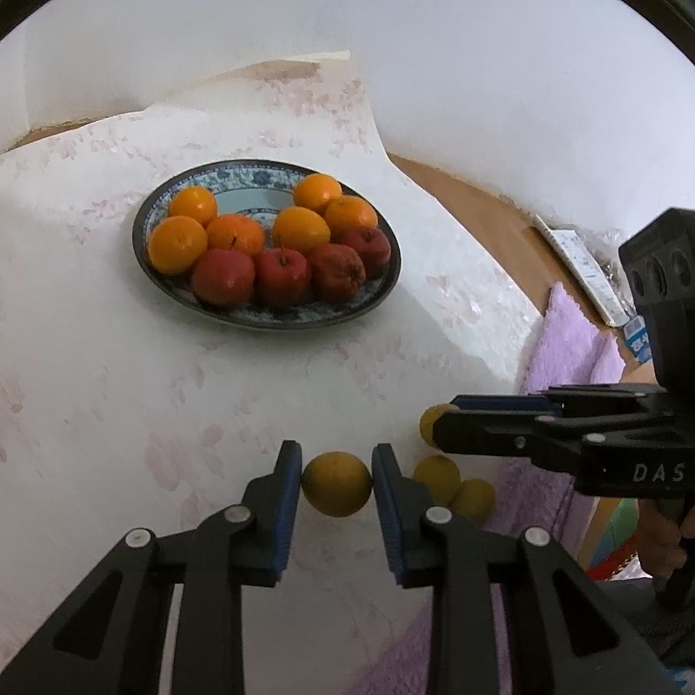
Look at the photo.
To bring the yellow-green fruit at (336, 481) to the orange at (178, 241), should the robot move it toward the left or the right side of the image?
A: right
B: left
B
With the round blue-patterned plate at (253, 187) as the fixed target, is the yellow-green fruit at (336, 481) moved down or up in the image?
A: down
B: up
B
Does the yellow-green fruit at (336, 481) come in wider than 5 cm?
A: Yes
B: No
B
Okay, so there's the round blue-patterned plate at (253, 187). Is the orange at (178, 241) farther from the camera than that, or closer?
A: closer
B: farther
A
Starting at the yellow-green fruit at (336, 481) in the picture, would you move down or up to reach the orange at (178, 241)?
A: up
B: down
A
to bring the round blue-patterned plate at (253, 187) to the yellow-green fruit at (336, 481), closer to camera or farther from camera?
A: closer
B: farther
A
